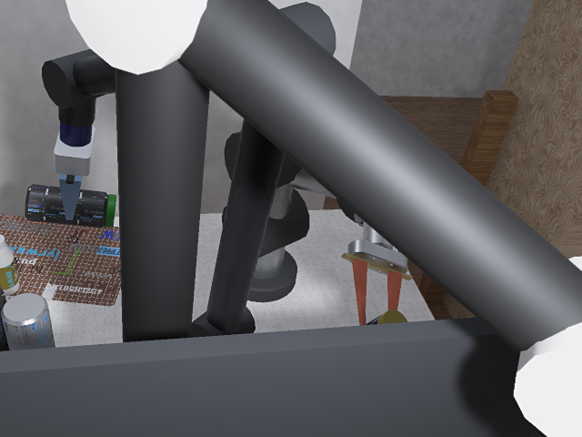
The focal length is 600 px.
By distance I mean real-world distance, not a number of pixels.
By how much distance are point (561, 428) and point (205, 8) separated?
357 mm

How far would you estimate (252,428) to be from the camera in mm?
518

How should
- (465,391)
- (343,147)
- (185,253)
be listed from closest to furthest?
(343,147) < (185,253) < (465,391)

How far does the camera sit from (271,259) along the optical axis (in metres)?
1.08

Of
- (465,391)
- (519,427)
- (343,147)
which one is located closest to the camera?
(343,147)

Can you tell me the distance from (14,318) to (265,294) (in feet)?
1.41

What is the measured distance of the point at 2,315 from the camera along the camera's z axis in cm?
84.8

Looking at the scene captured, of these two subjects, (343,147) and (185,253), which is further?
(185,253)

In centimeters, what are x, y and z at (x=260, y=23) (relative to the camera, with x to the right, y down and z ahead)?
(-1.9, -12.1, 37.0)

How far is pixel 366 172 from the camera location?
0.38 m

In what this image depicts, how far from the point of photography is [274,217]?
1.02 metres

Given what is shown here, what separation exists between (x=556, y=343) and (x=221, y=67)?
271 millimetres

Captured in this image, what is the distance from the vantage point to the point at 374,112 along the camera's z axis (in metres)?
0.38

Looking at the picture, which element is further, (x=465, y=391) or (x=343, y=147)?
(x=465, y=391)

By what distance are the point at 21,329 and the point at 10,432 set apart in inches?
16.75

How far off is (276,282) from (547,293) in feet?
2.44

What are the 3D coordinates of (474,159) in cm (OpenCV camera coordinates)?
(60.5, -19.4, 200.3)

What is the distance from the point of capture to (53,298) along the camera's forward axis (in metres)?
1.04

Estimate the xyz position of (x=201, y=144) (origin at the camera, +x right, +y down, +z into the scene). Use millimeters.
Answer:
(-69, -57, 459)

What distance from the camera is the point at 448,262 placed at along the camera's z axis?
387mm

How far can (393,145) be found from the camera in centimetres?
37.5

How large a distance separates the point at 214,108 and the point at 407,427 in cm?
113.2
